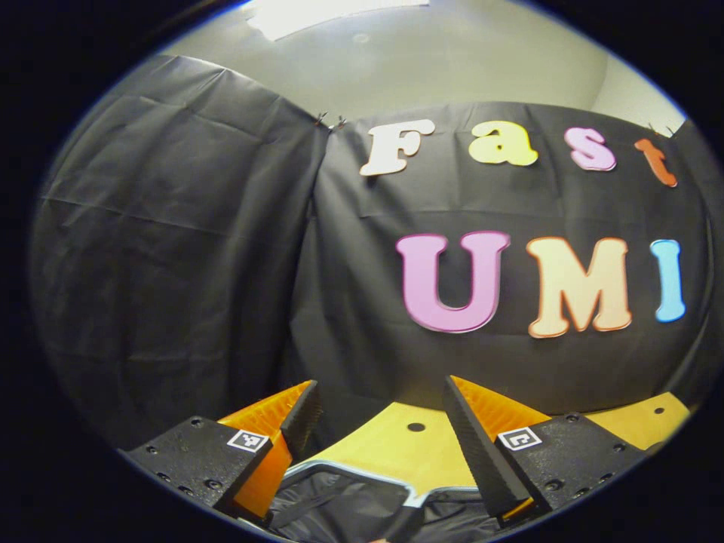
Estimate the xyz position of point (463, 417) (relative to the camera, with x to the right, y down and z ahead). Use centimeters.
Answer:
(4.9, 8.3, 9.2)

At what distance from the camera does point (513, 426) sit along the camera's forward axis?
0.232 feet

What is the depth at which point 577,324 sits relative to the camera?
0.421 metres

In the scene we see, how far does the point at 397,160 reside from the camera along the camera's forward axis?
2.508ft

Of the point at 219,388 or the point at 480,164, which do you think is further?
the point at 480,164

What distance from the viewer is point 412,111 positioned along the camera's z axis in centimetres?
76.5

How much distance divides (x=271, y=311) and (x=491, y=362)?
2.210ft

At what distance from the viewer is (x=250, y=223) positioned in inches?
25.31

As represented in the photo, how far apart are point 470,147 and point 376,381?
953 mm

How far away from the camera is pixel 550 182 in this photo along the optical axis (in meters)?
0.500

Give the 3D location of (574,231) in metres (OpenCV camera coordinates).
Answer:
(0.570, -0.129, 0.457)

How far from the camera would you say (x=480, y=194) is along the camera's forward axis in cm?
60.8

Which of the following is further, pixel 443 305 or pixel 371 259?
pixel 371 259

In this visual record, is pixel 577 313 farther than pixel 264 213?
No

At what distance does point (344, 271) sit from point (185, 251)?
1.660 ft

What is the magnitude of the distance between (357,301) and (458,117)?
850 millimetres

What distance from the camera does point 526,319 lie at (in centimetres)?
50.4
